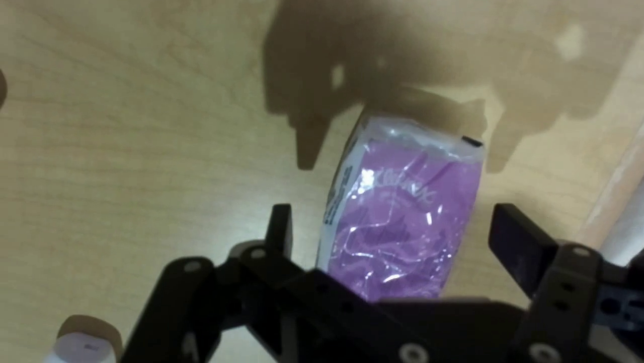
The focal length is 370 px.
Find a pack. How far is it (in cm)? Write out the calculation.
Position in the image: (402, 201)
Edges: (329, 191), (463, 233)
Apparent size = sqrt((463 - 329)^2 + (233 - 191)^2) = 140 px
Actual size ≈ 6.5 cm
Distance = focal length * actual size / apparent size = 370 * 6.5 / 140 = 17.2 cm
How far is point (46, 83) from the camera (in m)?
0.17
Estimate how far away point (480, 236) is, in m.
0.20
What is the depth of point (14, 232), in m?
0.20
